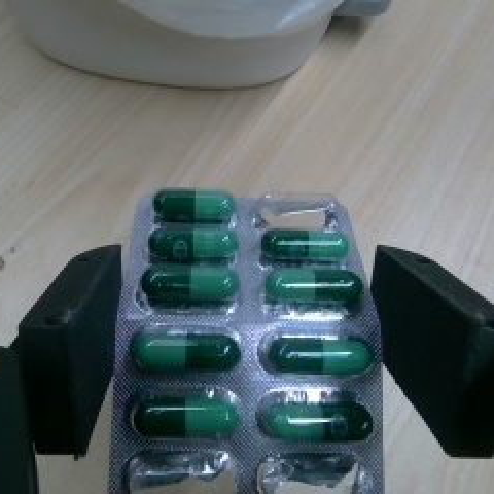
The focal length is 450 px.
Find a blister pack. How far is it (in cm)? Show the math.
Position in the image: (248, 350)
Edge pixels: (118, 341), (379, 341)
Apparent size = 379 - 118 = 261 px
Physical size ≈ 4.8 cm
Distance from the camera = focal length × physical size / apparent size = 450 × 4.8 / 261 = 8.3 cm
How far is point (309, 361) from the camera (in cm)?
7.8
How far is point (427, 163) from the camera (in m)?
0.229
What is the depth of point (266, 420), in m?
0.076
